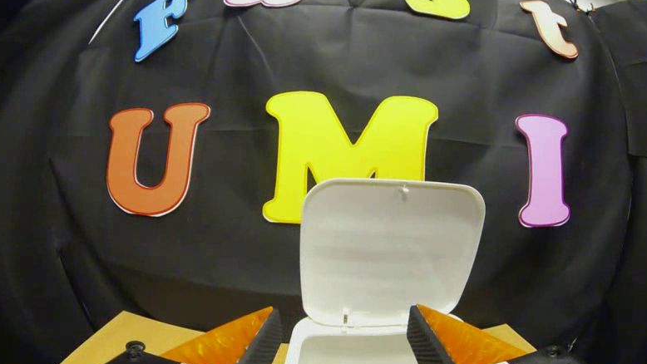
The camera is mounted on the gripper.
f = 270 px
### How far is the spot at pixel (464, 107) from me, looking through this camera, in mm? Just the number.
508

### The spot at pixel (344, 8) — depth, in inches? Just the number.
21.3

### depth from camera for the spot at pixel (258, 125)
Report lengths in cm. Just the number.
54.2

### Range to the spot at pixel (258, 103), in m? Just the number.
0.544

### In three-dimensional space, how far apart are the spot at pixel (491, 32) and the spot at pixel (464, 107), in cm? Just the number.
30.9

